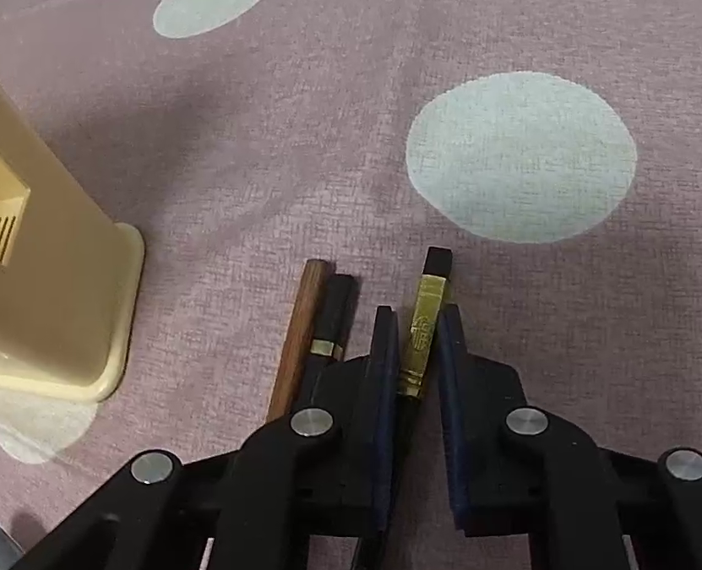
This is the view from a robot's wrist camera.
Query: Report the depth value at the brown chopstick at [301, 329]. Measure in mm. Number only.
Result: 140
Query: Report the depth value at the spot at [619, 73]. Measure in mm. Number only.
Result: 150
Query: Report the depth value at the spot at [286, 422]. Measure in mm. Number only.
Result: 84
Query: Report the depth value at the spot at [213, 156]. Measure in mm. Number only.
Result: 180
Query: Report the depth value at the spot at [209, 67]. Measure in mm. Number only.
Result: 203
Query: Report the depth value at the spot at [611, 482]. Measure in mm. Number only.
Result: 66
